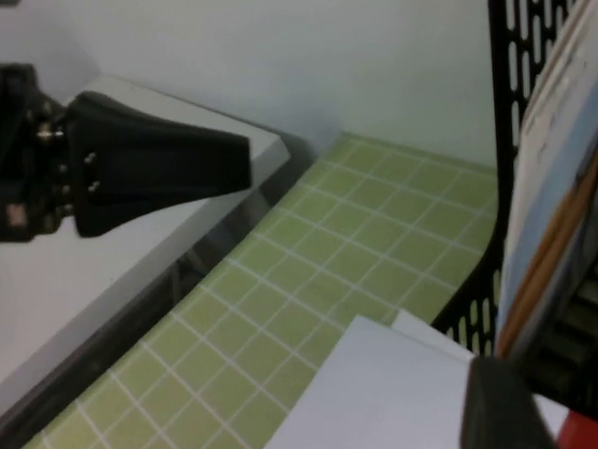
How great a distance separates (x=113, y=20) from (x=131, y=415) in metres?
0.567

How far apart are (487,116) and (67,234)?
0.548m

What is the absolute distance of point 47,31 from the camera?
1014 mm

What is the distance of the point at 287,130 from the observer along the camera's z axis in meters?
0.809

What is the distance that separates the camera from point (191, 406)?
54.9cm

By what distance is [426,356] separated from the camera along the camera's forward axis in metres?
0.303

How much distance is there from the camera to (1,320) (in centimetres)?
76.0

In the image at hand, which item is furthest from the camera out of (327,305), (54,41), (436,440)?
(54,41)

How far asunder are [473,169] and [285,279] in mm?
204

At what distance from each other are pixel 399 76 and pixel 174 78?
430 mm

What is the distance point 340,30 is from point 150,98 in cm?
46.5

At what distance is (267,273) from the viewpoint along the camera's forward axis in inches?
24.52

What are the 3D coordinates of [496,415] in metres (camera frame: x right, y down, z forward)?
(0.028, 0.027, 0.092)

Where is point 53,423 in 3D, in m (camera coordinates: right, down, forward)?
(-0.227, 0.184, 0.604)

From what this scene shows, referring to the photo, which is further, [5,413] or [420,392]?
[5,413]

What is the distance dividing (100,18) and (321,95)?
0.414 meters

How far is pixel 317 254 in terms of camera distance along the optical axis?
0.613 m

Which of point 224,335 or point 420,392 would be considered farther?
point 224,335

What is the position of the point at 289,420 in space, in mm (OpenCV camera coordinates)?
(-5, 92, 306)

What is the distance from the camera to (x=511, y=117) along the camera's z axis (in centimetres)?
36.7

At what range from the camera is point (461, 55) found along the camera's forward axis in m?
0.513

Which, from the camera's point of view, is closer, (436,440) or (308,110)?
(436,440)

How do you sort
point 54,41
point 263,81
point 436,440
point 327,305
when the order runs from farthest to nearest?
point 54,41, point 263,81, point 327,305, point 436,440
